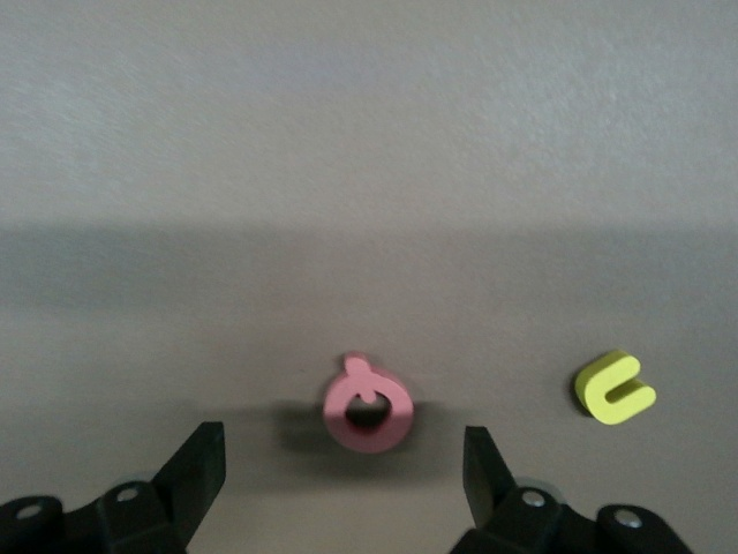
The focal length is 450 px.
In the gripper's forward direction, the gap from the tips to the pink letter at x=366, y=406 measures 0.8 centimeters.
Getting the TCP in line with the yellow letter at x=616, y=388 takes 10.4 centimeters to the right and 2.1 centimeters up.
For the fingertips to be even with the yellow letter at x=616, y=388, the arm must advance 0.8 centimeters.
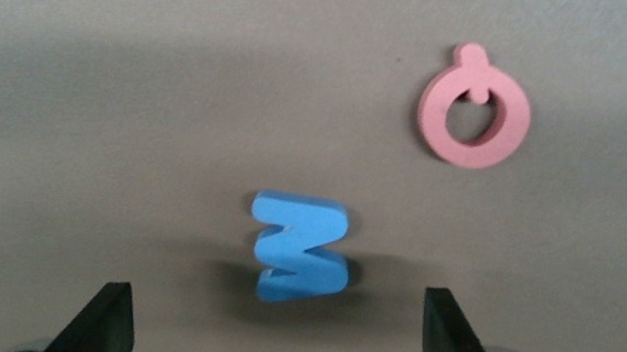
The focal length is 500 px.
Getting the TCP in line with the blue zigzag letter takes 0.7 centimeters to the right and 2.1 centimeters up.
